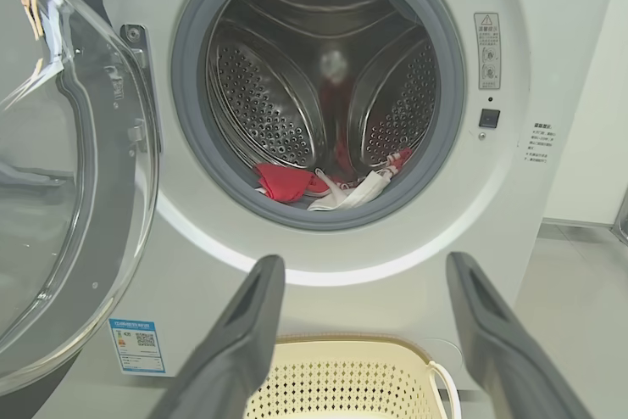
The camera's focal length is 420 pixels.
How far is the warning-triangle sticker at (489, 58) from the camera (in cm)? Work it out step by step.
Actual size ≈ 7.9 cm
Edge pixels: (486, 13), (491, 89)
Size in the image = sqrt((491 - 486)^2 + (89 - 13)^2) = 76 px
Distance = focal length * actual size / size in the image = 420 * 7.9 / 76 = 43.7 cm
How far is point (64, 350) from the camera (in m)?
0.28
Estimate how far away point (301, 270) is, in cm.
56.1
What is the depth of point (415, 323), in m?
0.59
